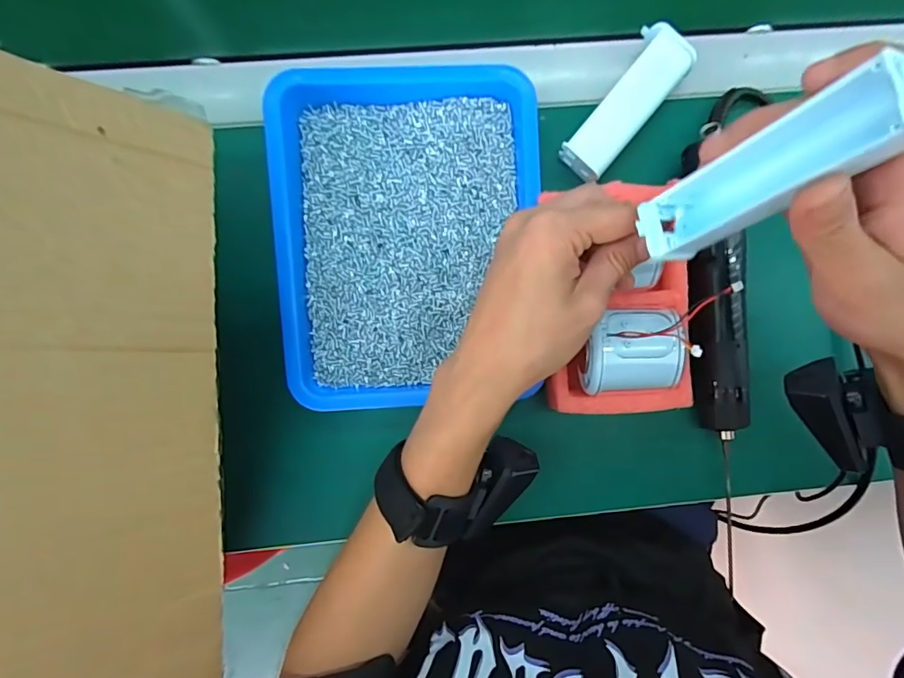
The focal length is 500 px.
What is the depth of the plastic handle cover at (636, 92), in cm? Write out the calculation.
Edge pixels: (679, 33), (567, 166)
Real span ≈ 11.7 cm
Span in pixels = √((679 − 567)² + (166 − 33)²) = 174 px
Distance = focal length × real span ÷ span in pixels = 500 × 11.7 ÷ 174 = 33.6 cm
